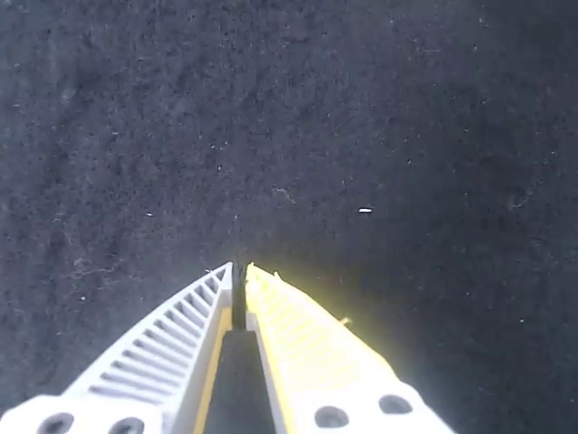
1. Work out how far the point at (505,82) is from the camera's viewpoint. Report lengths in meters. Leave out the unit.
0.151
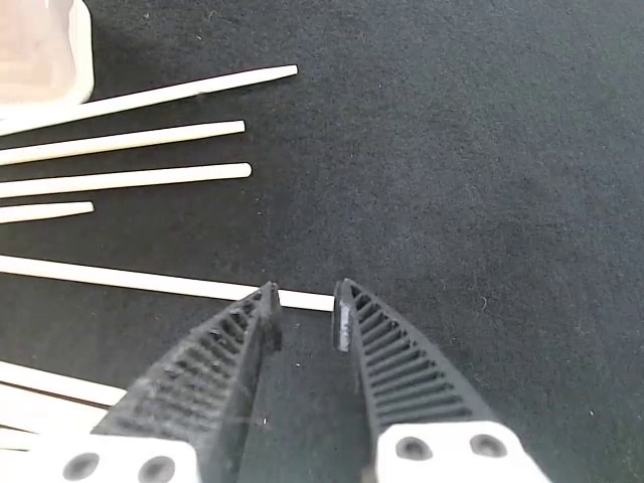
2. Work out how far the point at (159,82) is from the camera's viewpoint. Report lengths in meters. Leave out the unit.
0.208
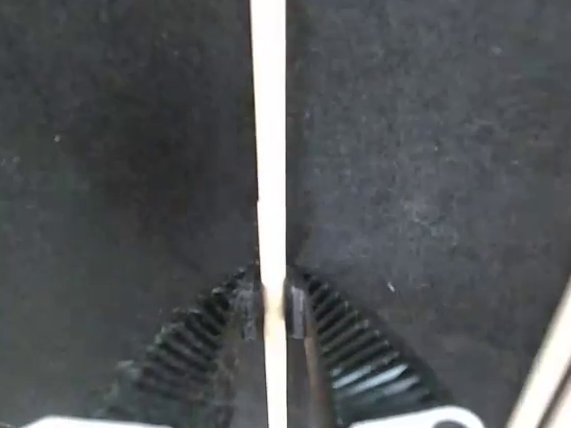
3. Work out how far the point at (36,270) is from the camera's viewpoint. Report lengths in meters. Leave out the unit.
0.142
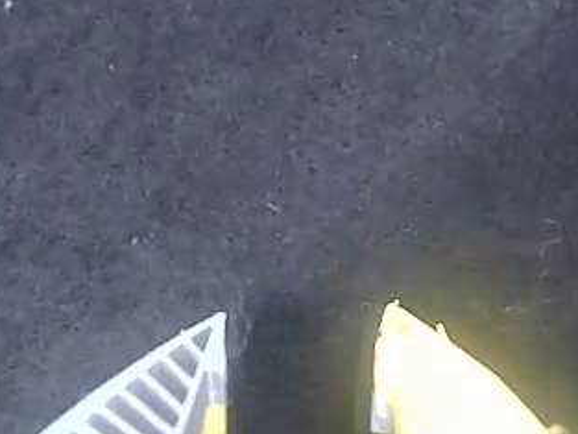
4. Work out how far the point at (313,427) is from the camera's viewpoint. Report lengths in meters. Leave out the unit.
0.134
